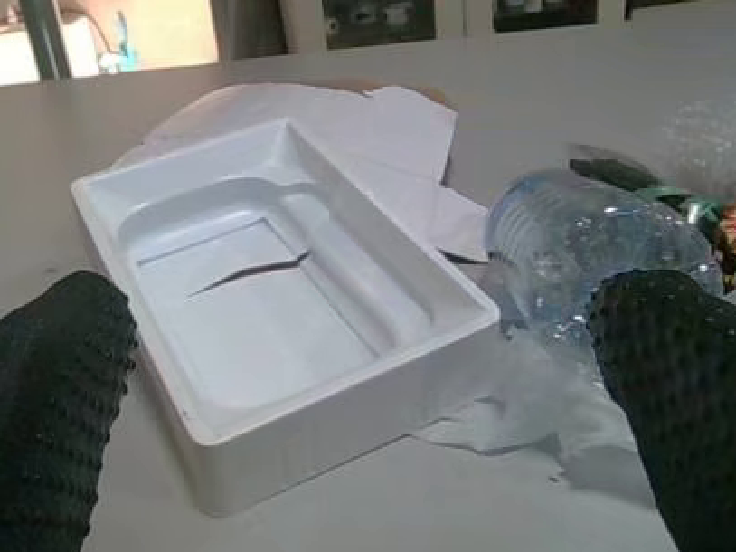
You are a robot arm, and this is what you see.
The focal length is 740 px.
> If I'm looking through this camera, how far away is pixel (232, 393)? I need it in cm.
22.6 centimeters
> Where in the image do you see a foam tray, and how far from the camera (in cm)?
(266, 301), 26.8 centimeters
